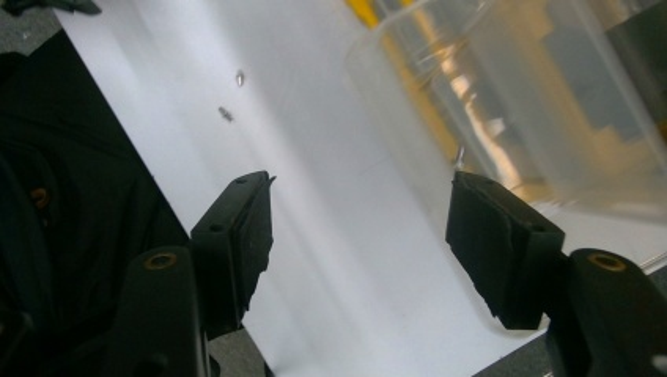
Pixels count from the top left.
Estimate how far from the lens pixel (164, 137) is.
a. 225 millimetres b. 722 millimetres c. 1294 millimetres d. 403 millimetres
d

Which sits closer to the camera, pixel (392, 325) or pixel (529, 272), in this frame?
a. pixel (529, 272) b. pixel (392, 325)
a

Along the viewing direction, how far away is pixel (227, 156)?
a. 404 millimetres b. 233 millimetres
a

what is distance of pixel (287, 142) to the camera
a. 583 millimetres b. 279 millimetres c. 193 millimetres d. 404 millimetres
d

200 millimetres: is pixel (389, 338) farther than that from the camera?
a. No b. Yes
b

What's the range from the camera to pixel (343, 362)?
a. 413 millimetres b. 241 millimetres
a

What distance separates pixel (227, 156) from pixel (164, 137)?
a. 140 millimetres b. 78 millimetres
b

